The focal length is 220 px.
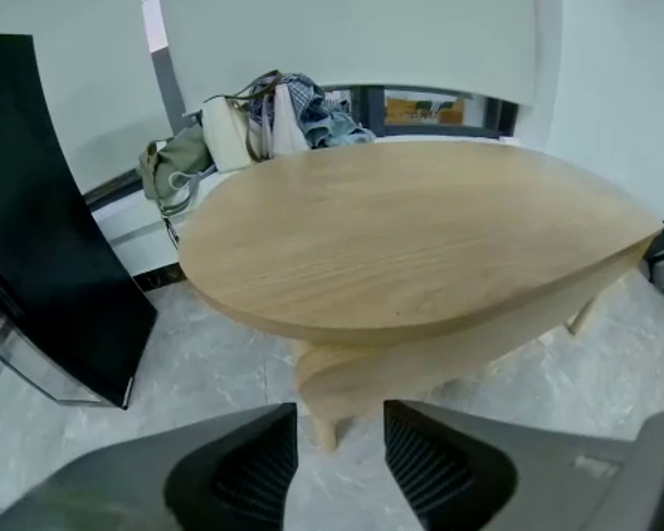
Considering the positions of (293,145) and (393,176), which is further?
(293,145)

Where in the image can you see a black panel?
(30, 199)

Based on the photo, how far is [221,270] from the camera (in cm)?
14.8

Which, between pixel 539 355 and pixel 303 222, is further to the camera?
pixel 539 355

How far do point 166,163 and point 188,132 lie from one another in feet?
0.48

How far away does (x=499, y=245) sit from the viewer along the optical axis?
14.3 centimetres

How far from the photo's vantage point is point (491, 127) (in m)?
1.13

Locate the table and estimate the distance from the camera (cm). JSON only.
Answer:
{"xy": [403, 237], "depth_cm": 15.8}

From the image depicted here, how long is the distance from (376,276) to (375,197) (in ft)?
0.40

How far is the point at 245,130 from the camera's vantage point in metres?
0.66

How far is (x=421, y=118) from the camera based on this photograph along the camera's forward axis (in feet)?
3.65

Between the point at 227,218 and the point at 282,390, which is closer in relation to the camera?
the point at 227,218

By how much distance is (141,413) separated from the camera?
0.43 meters

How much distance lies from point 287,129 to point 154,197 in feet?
1.61

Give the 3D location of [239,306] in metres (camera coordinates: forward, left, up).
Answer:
(0.119, 0.052, -0.022)

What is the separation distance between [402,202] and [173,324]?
84.9cm

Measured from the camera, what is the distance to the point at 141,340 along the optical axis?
1.987ft

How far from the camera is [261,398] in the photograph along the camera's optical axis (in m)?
0.48

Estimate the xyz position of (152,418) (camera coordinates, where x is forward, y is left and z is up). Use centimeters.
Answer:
(42.5, 48.5, -39.8)
